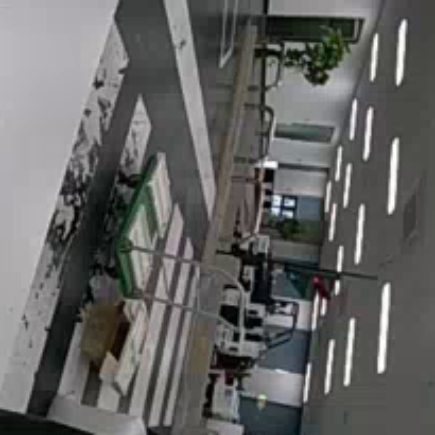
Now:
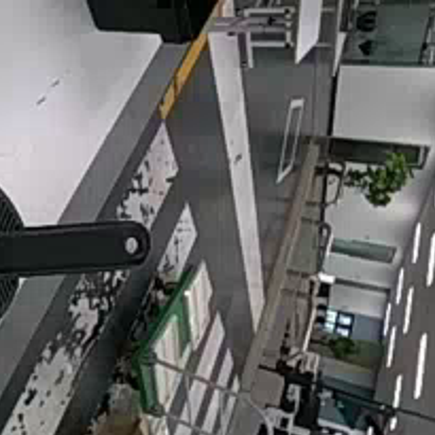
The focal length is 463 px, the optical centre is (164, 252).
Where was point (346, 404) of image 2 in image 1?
[297, 275]
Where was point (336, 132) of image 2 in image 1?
[272, 10]
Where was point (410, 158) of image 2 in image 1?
[346, 31]
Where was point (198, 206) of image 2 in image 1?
[150, 98]
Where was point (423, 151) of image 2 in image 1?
[358, 24]
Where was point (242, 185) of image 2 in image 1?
[188, 73]
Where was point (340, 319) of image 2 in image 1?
[285, 202]
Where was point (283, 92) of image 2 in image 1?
out of view
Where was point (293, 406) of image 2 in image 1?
[249, 285]
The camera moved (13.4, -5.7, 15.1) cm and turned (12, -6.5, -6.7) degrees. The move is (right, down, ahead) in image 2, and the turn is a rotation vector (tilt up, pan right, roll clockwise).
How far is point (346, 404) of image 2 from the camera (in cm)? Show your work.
In image 1: (297, 275)
Lens distortion: small
Corrected for the turn = (297, 275) rotated by (-12, 6.5, 6.7) degrees = (353, 398)
Shift in x = 353 - 346 = 7 px, too small to triangulate
Depth ~ 640.0 cm
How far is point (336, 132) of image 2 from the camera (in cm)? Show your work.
In image 1: (272, 10)
Lens distortion: small
Corrected for the turn = (272, 10) rotated by (-12, 6.5, 6.7) degrees = (339, 133)
Shift in x = 339 - 336 = 3 px, too small to triangulate
Depth ~ 1056.3 cm
